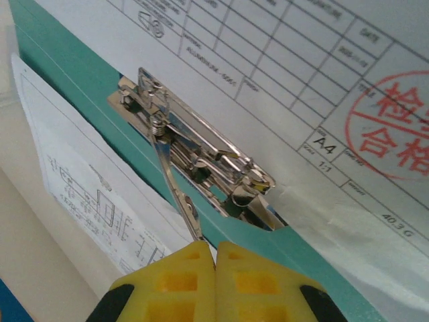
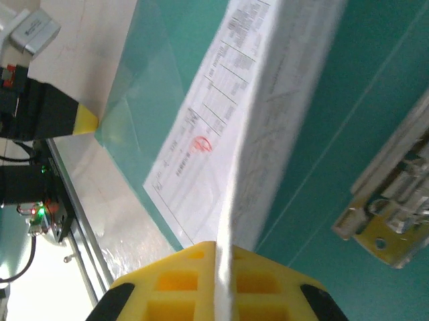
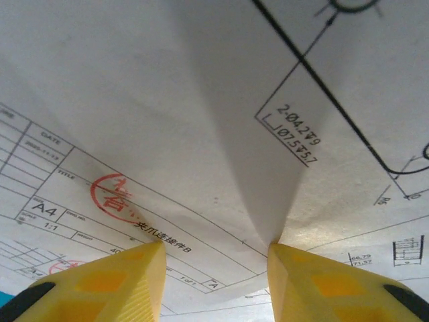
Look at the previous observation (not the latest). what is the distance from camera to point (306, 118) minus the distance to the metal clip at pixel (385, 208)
roughly 2.8 cm

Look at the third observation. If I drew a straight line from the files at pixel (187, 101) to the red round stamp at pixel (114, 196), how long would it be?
roughly 3.8 cm

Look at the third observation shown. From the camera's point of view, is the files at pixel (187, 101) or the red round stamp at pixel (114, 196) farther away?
the red round stamp

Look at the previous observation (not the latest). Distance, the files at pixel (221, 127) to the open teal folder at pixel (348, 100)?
roughly 8.2 cm

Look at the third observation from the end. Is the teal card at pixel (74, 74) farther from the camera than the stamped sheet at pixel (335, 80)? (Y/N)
Y

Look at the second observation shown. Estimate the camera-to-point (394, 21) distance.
roughly 11.5 cm

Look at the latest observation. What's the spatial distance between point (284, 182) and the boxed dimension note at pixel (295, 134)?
roughly 1.5 cm

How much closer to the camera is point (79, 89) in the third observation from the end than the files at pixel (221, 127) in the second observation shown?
3.0 cm

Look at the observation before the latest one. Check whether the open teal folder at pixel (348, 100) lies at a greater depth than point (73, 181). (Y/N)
N

